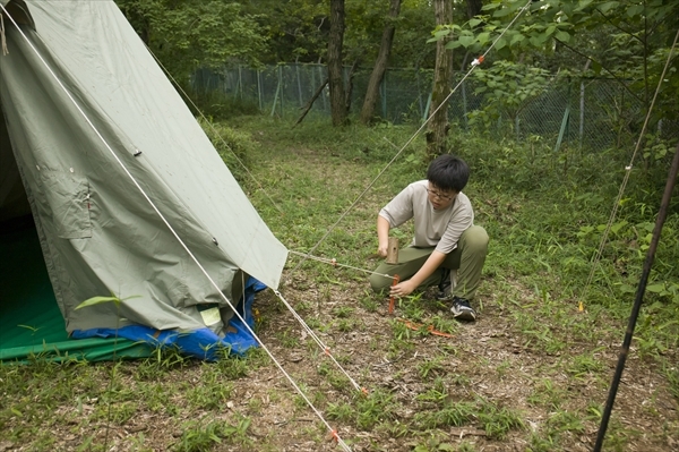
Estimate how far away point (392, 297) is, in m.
3.48
